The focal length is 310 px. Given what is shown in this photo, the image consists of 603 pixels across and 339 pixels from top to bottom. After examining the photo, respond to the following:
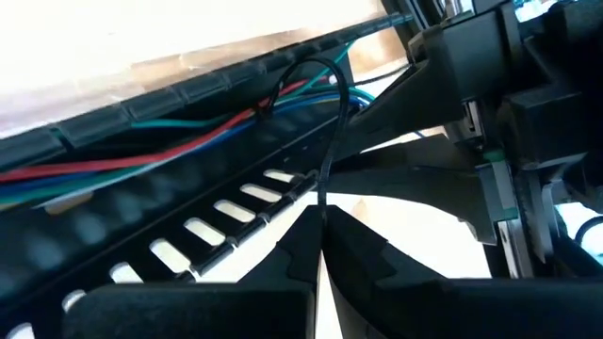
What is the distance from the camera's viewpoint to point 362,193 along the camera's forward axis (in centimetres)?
12.5

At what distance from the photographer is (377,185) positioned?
4.77 inches

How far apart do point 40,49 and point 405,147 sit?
0.478 ft

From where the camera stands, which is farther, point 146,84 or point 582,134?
point 146,84

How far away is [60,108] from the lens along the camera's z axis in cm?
11.4

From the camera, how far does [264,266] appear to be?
6.4 centimetres

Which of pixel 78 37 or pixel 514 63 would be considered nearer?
pixel 514 63

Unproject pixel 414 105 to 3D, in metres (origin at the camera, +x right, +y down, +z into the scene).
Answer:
(0.040, -0.023, 0.106)

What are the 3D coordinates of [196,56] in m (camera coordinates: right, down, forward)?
(-0.053, -0.058, 0.153)

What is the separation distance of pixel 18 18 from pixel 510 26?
6.49 inches

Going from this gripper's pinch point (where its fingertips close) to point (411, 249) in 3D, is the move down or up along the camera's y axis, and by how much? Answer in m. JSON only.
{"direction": "down", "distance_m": 0.037}

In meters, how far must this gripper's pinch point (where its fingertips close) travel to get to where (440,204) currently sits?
0.042

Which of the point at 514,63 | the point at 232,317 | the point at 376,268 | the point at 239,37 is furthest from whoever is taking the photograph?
the point at 239,37

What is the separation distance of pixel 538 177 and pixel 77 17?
178mm

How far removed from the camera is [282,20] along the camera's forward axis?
0.191 metres

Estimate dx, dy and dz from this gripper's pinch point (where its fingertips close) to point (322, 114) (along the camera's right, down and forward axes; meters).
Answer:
(0.003, -0.054, 0.086)

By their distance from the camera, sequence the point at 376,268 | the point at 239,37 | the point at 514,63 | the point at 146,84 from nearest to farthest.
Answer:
the point at 376,268 → the point at 514,63 → the point at 146,84 → the point at 239,37

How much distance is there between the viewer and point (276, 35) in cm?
18.7

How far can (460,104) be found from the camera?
97 mm

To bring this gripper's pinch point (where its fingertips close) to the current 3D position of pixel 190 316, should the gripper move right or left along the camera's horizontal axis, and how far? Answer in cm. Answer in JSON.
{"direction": "left", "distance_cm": 2.3}

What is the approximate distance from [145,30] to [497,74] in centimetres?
14.3

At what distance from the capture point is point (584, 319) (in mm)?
35

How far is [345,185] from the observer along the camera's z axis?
0.408ft

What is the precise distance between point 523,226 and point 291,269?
86 millimetres

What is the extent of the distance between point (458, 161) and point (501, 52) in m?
0.038

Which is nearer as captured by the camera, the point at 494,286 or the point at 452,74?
the point at 494,286

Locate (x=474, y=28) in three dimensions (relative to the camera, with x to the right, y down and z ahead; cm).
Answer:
(4.9, -4.0, 8.6)
